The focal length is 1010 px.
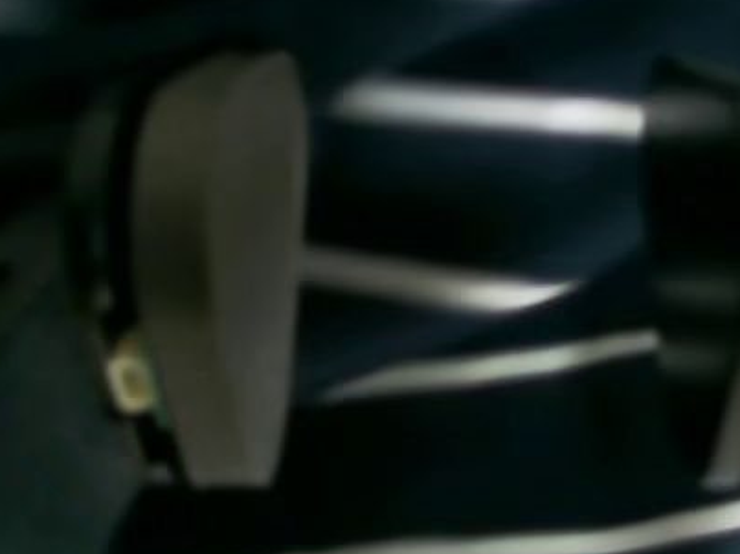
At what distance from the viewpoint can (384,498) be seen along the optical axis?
0.452ft

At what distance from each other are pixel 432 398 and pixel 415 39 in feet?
0.16

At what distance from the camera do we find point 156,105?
8.9 centimetres

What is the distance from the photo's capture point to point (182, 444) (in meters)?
0.10

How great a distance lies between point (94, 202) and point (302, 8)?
45 mm

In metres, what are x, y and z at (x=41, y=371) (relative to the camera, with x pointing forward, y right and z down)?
(0.083, -0.025, 0.007)

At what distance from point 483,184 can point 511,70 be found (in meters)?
0.01

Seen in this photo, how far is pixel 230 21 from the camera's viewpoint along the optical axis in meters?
0.12

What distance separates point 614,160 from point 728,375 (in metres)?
0.05

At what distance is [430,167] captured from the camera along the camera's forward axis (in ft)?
0.42

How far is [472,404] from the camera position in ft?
0.46

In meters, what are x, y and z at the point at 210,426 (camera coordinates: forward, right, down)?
(0.095, -0.014, 0.013)

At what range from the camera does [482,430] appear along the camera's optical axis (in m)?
0.14

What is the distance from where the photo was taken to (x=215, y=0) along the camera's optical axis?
0.12 m

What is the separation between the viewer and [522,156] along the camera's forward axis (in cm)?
12.7

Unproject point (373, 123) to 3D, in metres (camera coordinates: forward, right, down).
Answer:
(0.126, 0.001, -0.019)
